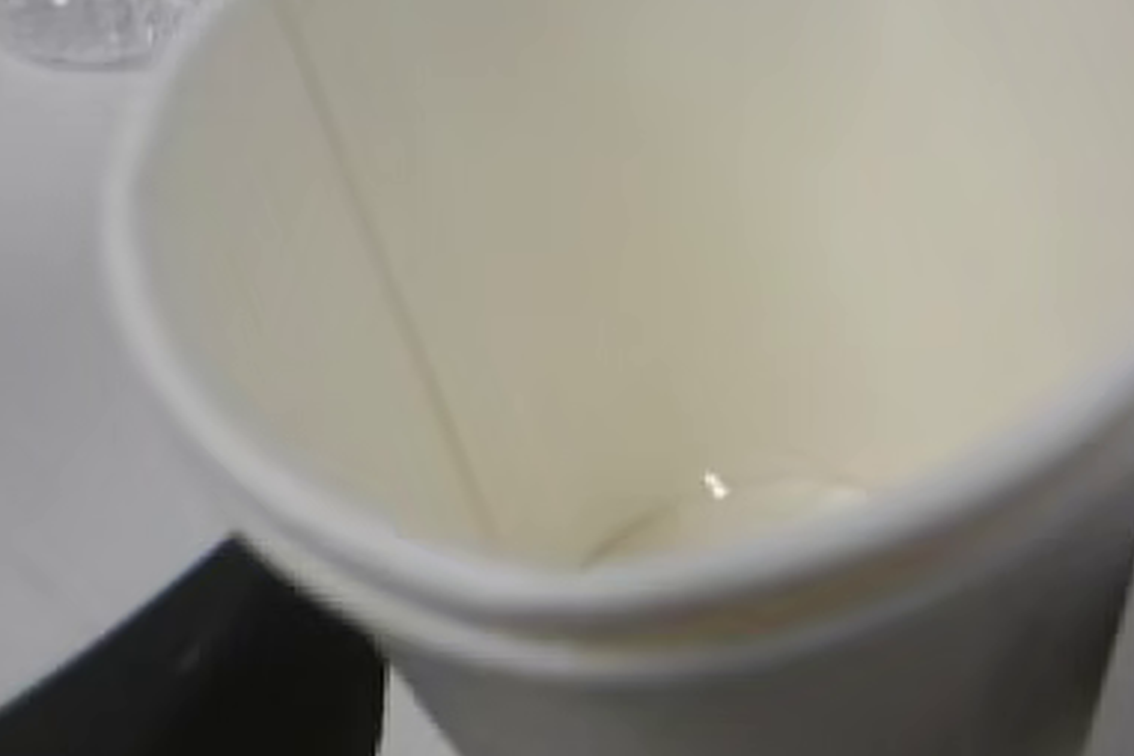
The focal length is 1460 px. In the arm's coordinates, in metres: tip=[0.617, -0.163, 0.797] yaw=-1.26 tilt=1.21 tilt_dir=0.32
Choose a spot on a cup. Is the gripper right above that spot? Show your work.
Cup: at (715, 272)
Where the gripper would land: (767, 750)
Gap right in the image ≈ -0.004 m
Gap up in the image ≈ 0.032 m
Image right, in the arm's axes = (cos(yaw), sin(yaw)) = (cos(-1.26), sin(-1.26)) = (0.306, -0.952)
Image up, in the arm's axes = (-sin(yaw), cos(yaw)) = (0.952, 0.306)
Move = gap right · image right + gap up · image up = -0.004 · (0.306, -0.952) + 0.032 · (0.952, 0.306) = (0.029, 0.014) m
Goal = tip + move = (0.617, -0.163) + (0.029, 0.014) = (0.646, -0.149) m
Distance to move = √(0.029² + 0.014²) = 0.032 m
Lined up (within 0.02 m)? 0.032 ≥ 0.02, so no
